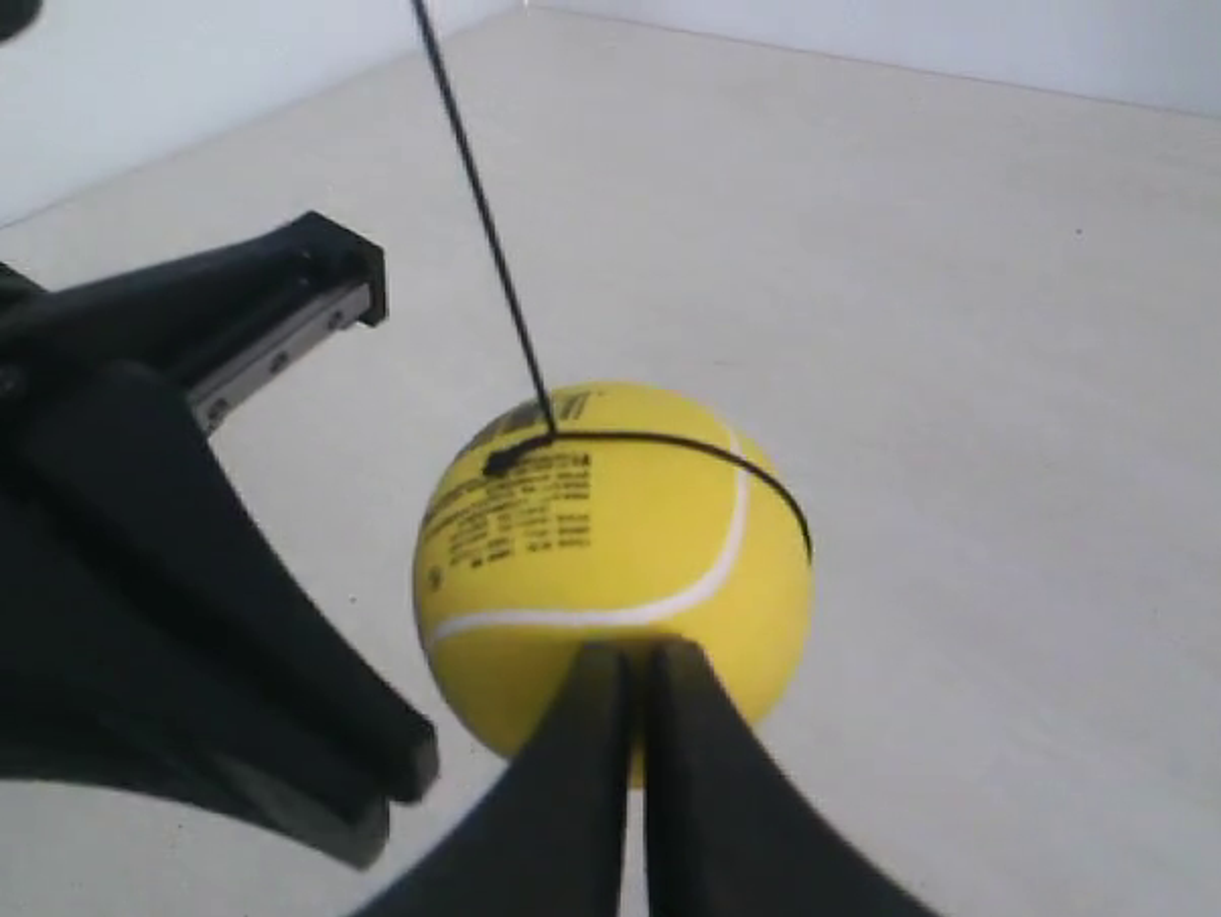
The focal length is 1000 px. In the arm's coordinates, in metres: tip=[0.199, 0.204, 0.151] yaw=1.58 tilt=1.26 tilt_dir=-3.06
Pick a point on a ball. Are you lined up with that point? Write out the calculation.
Ball: pixel (629, 542)
Where the gripper would land if it went straight down: (641, 712)
Gap right in the picture ~ 0.002 m
Gap up in the picture ~ 0.008 m
Picture right, in the arm's axes = (cos(yaw), sin(yaw)) = (cos(1.58), sin(1.58)) = (-0.009, 1.000)
Picture up, in the arm's axes = (-sin(yaw), cos(yaw)) = (-1.000, -0.009)
Move = gap right * picture right + gap up * picture up = 0.002 * (-0.009, 1.000) + 0.008 * (-1.000, -0.009) = (-0.008, 0.002) m
Target = tip + move = (0.199, 0.204) + (-0.008, 0.002) = (0.191, 0.206) m
Length of the move = sqrt((-0.008)**2 + 0.002**2) = 0.008 m
Lined up (within 0.02 m)? 0.008 < 0.02, so yes
